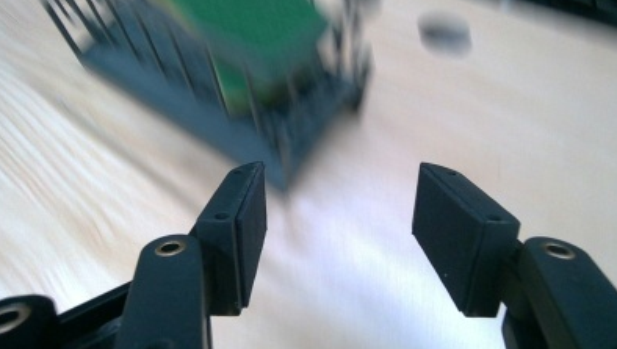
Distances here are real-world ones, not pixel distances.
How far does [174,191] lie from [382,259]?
141 mm

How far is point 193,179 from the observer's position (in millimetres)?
231

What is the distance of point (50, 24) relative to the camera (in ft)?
1.11

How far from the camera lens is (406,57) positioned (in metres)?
0.30

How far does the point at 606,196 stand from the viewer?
0.22 metres

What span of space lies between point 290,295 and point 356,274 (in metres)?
0.04

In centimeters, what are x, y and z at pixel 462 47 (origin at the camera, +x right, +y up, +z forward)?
(14.1, 11.6, 30.9)

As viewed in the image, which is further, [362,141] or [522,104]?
[522,104]

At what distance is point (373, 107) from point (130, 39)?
7.92 inches

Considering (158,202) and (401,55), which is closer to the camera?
(158,202)

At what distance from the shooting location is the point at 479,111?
0.27 metres

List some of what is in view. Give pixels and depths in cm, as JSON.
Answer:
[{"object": "green sponge", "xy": [249, 21], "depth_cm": 17.5}]

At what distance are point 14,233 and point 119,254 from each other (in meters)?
0.07

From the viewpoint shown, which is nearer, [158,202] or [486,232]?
[486,232]

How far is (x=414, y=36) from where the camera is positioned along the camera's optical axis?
12.56 inches

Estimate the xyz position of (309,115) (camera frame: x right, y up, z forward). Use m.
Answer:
(0.001, 0.039, 0.222)

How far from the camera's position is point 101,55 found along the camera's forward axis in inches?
11.09

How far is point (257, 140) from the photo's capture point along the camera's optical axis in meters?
0.23
